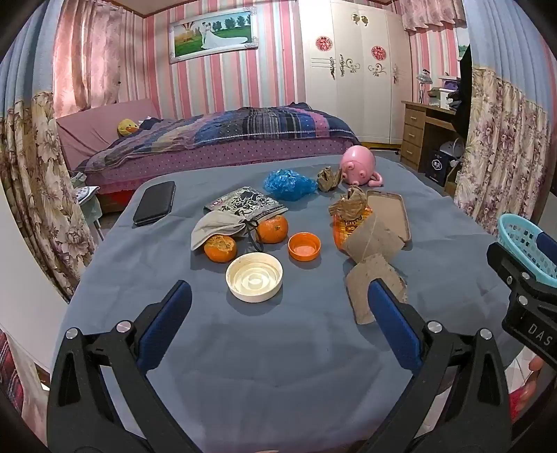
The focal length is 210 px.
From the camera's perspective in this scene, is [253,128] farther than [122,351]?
Yes

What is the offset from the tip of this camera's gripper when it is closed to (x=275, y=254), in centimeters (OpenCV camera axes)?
(-0.3, 0.7, 14.2)

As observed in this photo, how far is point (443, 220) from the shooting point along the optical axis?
1.006 ft

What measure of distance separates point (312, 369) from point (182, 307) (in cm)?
12.4

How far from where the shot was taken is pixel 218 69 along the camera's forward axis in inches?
97.52

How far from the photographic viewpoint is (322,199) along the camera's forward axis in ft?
1.273

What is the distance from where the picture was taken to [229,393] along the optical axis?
13.1 cm

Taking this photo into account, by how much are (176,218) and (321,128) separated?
3.686ft

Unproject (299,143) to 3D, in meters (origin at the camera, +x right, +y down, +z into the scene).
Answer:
(0.132, -0.477, 1.242)

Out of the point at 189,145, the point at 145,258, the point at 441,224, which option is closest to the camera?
the point at 145,258

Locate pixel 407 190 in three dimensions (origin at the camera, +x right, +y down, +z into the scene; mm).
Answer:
(281, -69, 403)

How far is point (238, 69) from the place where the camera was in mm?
2506

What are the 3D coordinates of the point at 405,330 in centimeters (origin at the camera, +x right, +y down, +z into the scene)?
(5.0, 4.3, 6.6)

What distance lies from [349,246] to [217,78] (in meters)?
3.288

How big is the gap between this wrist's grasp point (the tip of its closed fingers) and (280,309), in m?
0.090

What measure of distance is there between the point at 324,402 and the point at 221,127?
4.636 feet

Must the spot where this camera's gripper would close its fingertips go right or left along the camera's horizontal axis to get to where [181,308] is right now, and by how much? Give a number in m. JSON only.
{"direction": "left", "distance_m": 0.048}

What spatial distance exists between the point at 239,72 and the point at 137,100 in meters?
1.520

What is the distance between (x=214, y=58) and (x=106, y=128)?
72.35 inches

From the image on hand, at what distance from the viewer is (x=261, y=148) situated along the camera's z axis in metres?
1.253

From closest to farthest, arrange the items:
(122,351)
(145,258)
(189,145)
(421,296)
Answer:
(122,351) < (421,296) < (145,258) < (189,145)

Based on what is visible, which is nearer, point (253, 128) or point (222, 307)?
point (222, 307)

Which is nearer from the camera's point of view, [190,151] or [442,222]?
[442,222]

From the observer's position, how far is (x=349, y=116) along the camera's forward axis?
2.423 meters

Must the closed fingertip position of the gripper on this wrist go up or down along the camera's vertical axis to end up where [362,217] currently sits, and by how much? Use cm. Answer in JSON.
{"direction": "up", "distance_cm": 4.2}

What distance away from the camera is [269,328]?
186 millimetres

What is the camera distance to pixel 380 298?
0.303 feet
